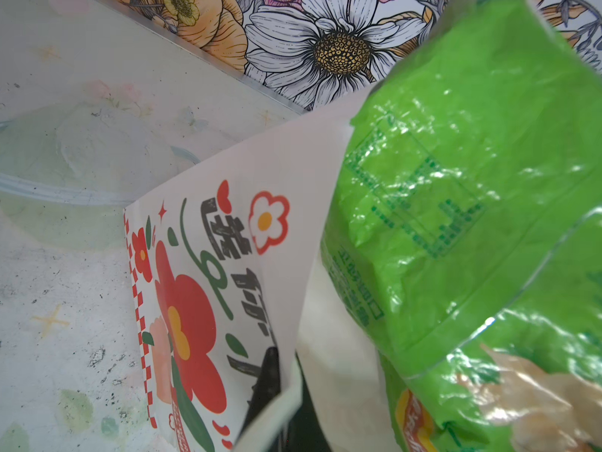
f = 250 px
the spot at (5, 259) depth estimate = 244 mm
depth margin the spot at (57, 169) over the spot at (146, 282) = 79 mm
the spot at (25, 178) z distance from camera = 268 mm
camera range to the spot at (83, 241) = 286 mm
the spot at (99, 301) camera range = 281 mm
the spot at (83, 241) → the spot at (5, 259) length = 68 mm
